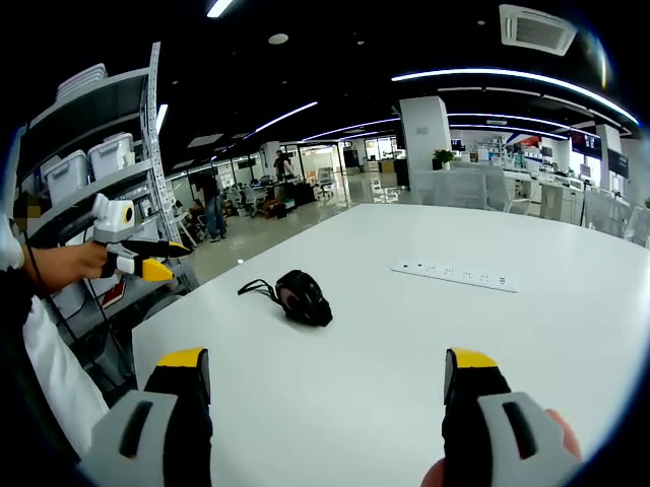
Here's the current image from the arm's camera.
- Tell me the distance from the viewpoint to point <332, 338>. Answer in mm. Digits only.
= 319
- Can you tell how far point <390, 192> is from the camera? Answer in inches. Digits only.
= 189.6
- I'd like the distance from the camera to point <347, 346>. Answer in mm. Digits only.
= 297
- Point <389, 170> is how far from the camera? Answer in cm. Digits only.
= 529.7
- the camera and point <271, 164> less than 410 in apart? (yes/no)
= Yes.
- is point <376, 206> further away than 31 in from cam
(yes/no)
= Yes.
